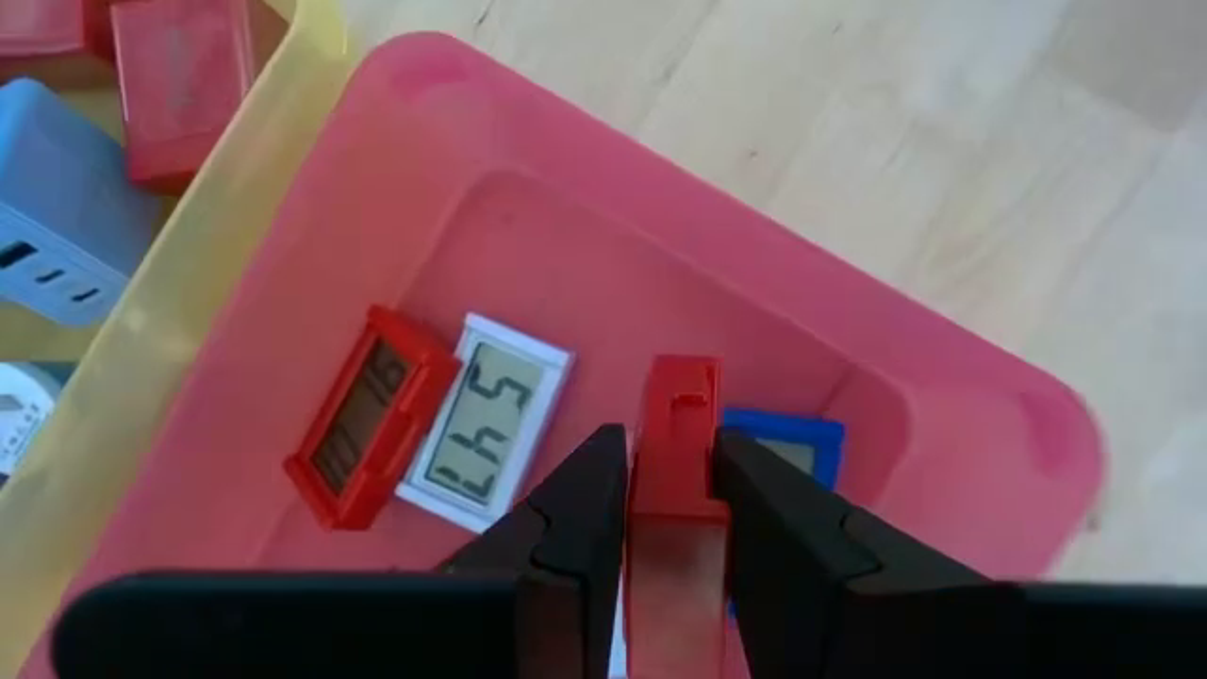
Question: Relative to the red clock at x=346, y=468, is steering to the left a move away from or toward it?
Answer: Toward

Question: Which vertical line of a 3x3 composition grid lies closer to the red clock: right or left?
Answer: Left

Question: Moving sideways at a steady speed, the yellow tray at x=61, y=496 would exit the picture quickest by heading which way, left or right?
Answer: Left

